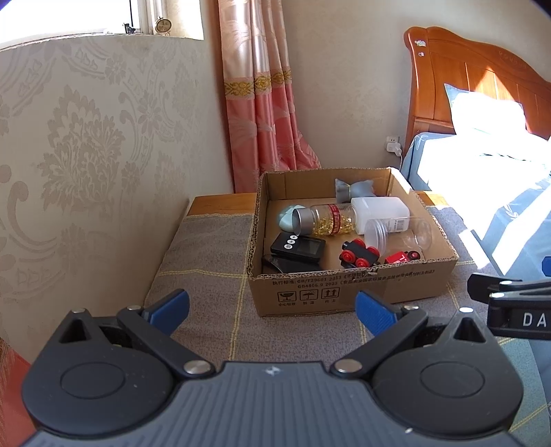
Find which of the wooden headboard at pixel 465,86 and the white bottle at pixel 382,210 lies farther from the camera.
The wooden headboard is further away.

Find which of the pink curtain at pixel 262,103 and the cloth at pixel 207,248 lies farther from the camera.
The pink curtain is further away.

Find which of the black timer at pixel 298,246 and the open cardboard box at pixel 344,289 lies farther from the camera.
The black timer is further away.

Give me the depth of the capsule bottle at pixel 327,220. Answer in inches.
It's about 14.1 inches away.

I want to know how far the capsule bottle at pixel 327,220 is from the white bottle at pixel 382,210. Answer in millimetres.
Straight line: 86 millimetres.

